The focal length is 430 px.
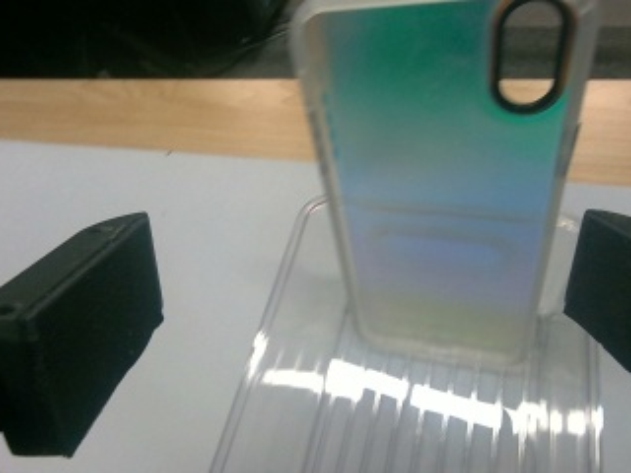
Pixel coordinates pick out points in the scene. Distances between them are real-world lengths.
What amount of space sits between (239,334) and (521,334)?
0.138 meters

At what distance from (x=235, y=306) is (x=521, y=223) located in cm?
15.6

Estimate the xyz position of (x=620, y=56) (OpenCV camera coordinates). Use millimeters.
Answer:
(846, -501, 1145)

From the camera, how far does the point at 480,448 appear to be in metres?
0.169

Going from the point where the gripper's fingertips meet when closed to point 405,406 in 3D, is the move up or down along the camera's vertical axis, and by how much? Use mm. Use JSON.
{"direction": "down", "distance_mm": 68}

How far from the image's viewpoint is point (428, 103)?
0.396 ft

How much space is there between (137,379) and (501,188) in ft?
0.675

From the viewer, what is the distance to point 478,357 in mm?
187

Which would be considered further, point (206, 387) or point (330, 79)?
point (206, 387)

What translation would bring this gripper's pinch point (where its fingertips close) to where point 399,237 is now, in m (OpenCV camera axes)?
(0.018, -0.006, 0.048)

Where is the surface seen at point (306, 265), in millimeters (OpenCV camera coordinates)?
(-5, 16, 239)

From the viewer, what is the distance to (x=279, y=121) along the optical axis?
0.339 meters

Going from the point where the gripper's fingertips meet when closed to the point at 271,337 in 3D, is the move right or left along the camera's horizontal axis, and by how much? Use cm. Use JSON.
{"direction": "left", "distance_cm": 3.6}

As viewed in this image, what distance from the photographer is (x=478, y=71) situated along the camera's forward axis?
11.1 cm

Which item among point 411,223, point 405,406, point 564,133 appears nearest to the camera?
point 564,133

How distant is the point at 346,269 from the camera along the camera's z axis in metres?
0.179

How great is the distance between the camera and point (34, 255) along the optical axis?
30.8 centimetres

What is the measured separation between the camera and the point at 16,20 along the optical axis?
1.179m

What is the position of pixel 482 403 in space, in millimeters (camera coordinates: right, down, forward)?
(71, 71, 178)

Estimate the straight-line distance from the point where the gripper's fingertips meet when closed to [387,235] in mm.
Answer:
51

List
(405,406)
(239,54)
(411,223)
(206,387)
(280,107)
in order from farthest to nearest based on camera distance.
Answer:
(239,54) → (280,107) → (206,387) → (405,406) → (411,223)

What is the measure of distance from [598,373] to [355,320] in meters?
0.104

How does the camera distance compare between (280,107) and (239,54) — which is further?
(239,54)

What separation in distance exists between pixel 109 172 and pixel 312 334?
218mm

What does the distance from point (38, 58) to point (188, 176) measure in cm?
126.7

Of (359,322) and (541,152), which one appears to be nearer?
(541,152)

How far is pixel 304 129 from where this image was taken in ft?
1.069
